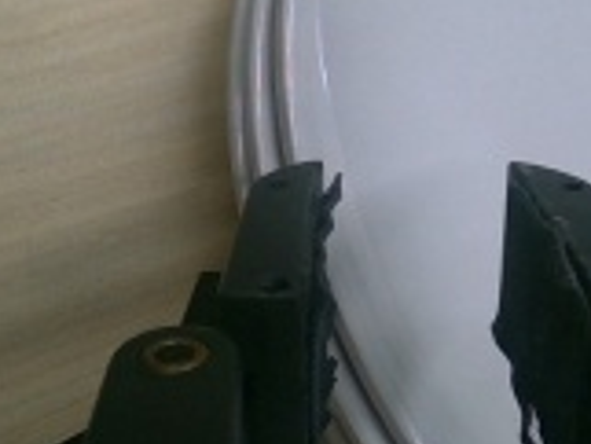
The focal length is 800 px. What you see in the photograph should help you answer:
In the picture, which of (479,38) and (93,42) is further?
(479,38)

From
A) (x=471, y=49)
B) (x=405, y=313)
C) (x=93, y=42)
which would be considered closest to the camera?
(x=405, y=313)

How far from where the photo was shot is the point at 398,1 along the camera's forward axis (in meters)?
0.15

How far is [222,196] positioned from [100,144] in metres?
0.02

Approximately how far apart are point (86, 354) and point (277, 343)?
55 millimetres

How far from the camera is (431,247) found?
0.429ft

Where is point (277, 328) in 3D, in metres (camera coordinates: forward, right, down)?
(0.076, -0.002, 0.010)

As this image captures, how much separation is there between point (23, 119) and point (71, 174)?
12 mm

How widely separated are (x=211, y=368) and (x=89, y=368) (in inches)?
2.31

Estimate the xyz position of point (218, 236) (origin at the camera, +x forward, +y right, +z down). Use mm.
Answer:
(137, -13, 2)

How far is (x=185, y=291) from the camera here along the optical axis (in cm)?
13.2

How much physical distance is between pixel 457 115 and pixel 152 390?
10.4cm

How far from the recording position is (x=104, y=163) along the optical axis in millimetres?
133

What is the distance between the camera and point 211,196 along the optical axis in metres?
0.14

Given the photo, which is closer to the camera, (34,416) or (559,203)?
(559,203)

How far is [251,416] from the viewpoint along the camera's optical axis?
0.257 ft

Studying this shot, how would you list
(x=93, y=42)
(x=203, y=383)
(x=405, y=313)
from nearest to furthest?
1. (x=203, y=383)
2. (x=405, y=313)
3. (x=93, y=42)

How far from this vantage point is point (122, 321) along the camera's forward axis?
126 millimetres

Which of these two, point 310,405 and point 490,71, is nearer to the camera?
point 310,405

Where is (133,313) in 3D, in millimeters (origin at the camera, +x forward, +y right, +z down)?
(127, -25, 14)

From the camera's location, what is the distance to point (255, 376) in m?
0.08

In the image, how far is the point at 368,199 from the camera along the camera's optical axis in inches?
5.02

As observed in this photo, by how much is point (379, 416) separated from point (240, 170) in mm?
40
